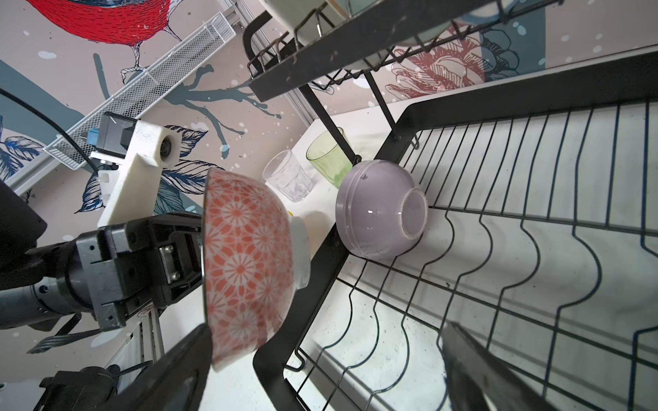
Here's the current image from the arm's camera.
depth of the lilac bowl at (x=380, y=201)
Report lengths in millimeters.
231 millimeters or so.
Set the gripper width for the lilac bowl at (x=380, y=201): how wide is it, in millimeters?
Just about 100 millimeters.
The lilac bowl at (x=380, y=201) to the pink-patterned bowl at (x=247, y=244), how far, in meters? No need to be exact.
Just about 0.15 meters.
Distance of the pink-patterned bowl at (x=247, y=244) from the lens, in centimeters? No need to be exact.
That's 11 centimeters.
